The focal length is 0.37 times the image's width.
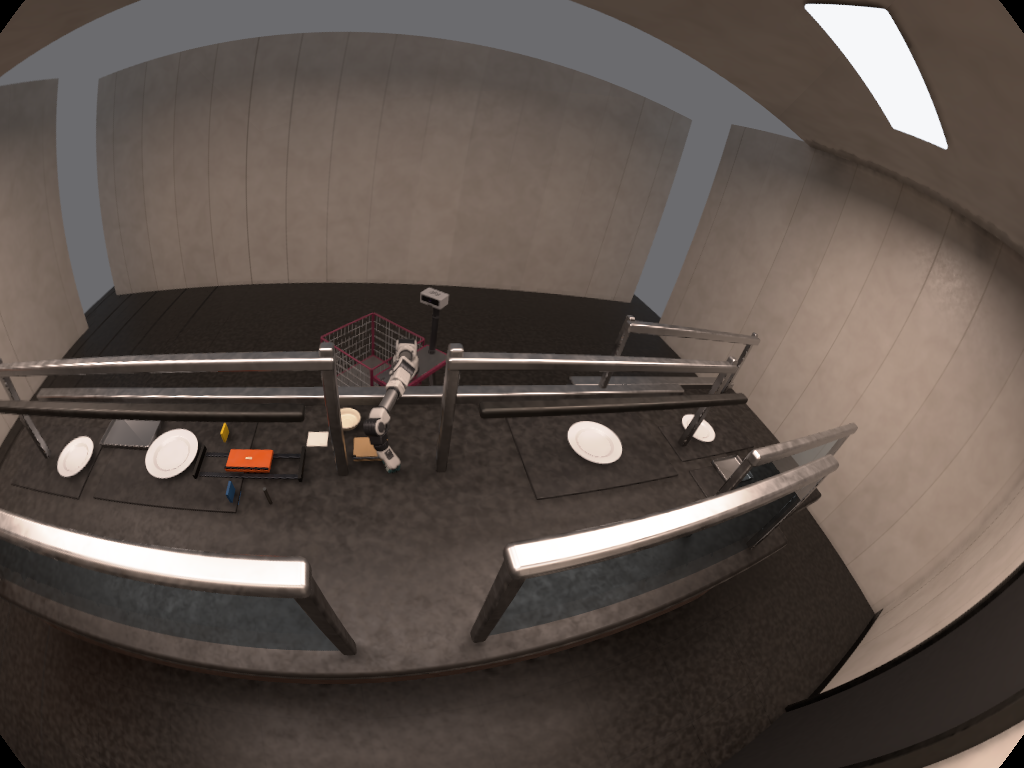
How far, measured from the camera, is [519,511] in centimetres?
153.1

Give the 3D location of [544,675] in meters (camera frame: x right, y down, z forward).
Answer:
(0.185, 1.662, 1.676)

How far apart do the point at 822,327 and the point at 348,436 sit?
4419mm

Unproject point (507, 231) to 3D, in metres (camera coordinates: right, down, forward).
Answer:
(-0.066, -2.234, 5.172)

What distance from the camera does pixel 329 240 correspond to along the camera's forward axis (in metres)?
4.489

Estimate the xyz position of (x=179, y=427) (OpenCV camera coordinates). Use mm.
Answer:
(-1668, 218, 1344)

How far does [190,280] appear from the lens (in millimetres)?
4007

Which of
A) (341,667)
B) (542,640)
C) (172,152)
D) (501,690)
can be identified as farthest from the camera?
(172,152)

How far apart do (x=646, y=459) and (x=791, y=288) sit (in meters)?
3.237

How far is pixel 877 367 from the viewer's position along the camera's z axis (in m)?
2.401

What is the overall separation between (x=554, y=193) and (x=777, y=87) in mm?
3554

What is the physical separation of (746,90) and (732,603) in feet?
14.356

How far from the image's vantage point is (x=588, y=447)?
1907 mm

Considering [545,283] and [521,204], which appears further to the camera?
[545,283]

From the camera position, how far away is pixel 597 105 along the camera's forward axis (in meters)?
4.187

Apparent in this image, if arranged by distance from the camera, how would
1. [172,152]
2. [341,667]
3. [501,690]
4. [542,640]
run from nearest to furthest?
[341,667]
[542,640]
[501,690]
[172,152]

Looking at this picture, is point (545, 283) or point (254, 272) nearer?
point (254, 272)

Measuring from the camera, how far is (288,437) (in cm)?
153.8

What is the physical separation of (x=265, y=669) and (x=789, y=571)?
3.793 m

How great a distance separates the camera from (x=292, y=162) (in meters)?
3.645

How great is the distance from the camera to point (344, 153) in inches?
150.25

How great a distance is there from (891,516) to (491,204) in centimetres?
614.2

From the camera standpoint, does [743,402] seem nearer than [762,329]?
Yes
